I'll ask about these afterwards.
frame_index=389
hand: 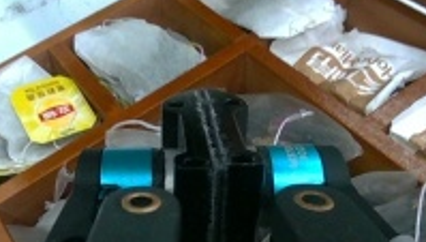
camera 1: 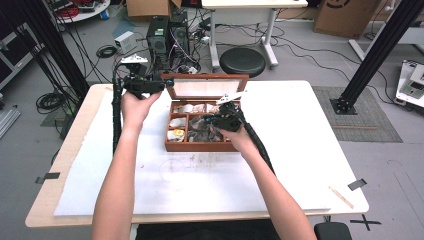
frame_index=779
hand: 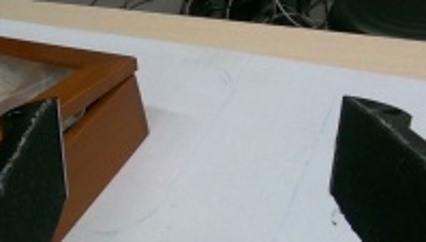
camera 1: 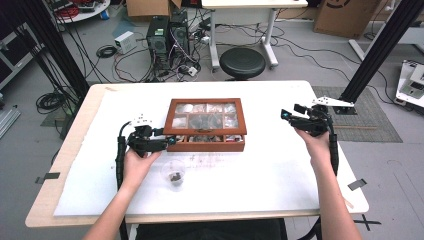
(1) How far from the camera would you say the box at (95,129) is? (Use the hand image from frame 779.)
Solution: 0.271 meters
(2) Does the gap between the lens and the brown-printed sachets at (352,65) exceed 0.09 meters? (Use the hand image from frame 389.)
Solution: yes
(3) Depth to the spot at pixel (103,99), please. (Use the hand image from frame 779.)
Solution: 0.279 meters
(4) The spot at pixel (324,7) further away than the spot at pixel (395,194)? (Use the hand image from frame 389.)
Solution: yes
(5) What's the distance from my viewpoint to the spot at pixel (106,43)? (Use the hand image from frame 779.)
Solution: 0.452 meters
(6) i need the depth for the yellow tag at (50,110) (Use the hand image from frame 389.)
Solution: 0.184 meters
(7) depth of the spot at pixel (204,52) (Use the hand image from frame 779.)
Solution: 0.406 meters
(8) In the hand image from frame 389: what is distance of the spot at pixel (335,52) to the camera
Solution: 0.211 meters
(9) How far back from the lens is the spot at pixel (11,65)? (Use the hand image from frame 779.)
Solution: 0.320 meters
